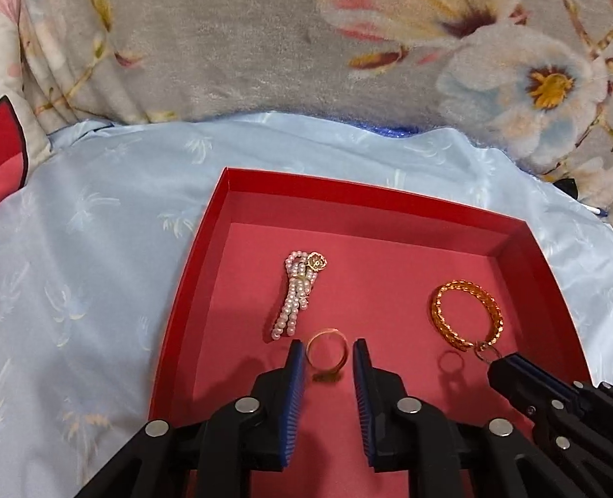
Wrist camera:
**Question:** distance camera the surface at (454, 95)
Measure in inches. Round it. Just the number.
**Answer:** 10

**Question:** For the surface at (521, 208) and the surface at (298, 325), whose distance to the camera is larger?
**Answer:** surface at (521, 208)

**Question:** Looking at this photo, what's the depth of the surface at (422, 323)? Measure in inches. Round it. Just the number.
**Answer:** 7

**Question:** closest to cam between the surface at (469, 349) and the surface at (474, 99)?
**Answer:** surface at (469, 349)

**Question:** Distance of the surface at (530, 200) from the lens? Measure in inches. Round it. Just the number.
**Answer:** 11

